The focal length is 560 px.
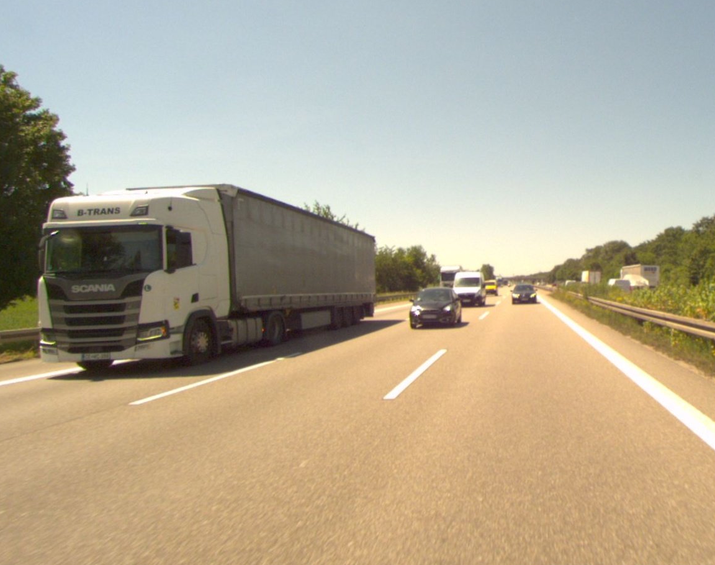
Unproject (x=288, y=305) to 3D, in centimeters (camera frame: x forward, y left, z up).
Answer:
(1760, 179, -67)

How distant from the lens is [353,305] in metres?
23.9

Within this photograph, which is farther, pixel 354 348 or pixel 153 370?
pixel 354 348

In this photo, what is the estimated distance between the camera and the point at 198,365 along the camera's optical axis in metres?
13.3

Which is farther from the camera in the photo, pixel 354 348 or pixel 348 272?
pixel 348 272

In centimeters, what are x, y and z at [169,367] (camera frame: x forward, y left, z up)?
(1435, 395, -192)

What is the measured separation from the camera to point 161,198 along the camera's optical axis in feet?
45.5

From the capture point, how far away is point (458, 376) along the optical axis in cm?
1000

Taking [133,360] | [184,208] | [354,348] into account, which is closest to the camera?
[133,360]

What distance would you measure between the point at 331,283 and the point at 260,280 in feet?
18.2

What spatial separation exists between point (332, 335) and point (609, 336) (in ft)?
31.7

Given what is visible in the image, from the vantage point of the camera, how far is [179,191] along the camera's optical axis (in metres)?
15.1

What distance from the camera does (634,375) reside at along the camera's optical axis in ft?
28.9

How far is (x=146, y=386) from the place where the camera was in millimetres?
11489

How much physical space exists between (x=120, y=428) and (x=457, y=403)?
4.15m

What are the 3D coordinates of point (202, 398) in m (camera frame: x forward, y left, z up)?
(9.80, 2.25, -1.81)

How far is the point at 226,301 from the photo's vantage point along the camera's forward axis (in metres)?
14.4

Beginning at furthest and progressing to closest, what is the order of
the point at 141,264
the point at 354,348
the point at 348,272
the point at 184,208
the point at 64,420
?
1. the point at 348,272
2. the point at 354,348
3. the point at 141,264
4. the point at 184,208
5. the point at 64,420

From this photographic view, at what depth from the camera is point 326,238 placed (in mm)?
20988

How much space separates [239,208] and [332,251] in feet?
23.4

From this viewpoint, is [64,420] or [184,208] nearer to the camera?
[64,420]

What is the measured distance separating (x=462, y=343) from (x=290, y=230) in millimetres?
6208

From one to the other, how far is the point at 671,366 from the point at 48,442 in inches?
368
